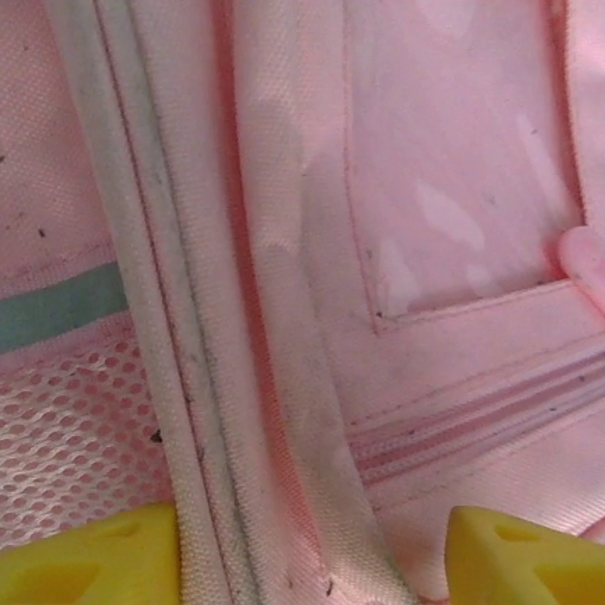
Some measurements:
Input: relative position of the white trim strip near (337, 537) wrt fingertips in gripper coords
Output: It needs 0.3 centimeters to the right, 0.5 centimeters down and 0.3 centimeters forward.
